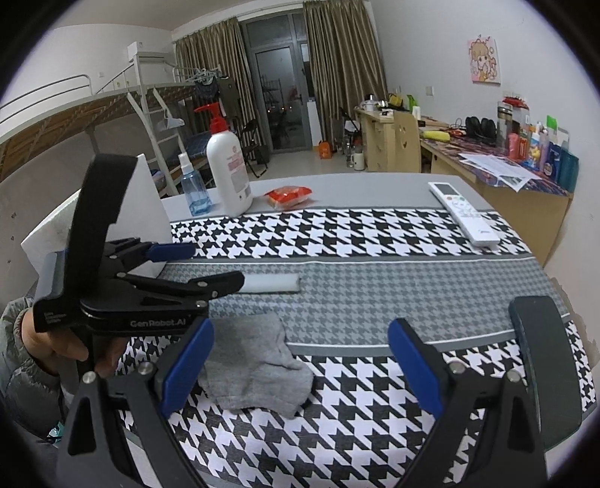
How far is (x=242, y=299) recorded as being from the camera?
0.23 m

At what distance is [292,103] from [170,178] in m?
2.62

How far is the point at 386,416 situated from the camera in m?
0.12

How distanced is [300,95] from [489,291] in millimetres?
3953

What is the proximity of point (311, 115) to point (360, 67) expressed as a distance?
1180mm

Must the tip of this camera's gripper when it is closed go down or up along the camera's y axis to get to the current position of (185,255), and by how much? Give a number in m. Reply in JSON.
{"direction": "up", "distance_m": 0.037}

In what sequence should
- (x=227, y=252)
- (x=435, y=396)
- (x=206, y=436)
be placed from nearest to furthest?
(x=435, y=396), (x=206, y=436), (x=227, y=252)

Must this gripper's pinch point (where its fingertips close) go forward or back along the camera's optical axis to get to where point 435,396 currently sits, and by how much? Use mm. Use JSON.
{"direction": "back", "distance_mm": 69}

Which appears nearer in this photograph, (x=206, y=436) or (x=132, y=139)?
(x=206, y=436)

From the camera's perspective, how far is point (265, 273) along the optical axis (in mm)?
261

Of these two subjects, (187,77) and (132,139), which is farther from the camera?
(187,77)

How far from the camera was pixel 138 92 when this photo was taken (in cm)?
124.2

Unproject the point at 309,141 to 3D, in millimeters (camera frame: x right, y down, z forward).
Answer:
(148, -1922, 3537)

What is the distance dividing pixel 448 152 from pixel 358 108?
103.30 inches

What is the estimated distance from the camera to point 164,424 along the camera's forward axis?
0.04 metres

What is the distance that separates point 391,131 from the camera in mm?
1399

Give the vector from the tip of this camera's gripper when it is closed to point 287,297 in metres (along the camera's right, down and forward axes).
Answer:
(-0.014, 0.005, 0.098)

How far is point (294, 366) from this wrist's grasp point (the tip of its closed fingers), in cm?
5.4

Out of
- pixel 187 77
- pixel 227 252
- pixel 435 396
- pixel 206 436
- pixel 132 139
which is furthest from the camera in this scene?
pixel 187 77

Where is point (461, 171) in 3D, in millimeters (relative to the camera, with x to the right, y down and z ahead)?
(458, -240, 503)

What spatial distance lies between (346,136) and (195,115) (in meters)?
2.64

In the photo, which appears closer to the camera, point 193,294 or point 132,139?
point 193,294

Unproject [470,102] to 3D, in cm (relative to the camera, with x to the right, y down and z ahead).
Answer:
(109.4, -98.9, 91.9)

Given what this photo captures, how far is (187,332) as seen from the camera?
0.312ft

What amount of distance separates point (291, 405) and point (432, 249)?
231 millimetres

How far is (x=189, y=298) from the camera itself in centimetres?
14.3

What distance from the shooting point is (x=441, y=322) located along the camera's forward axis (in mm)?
173
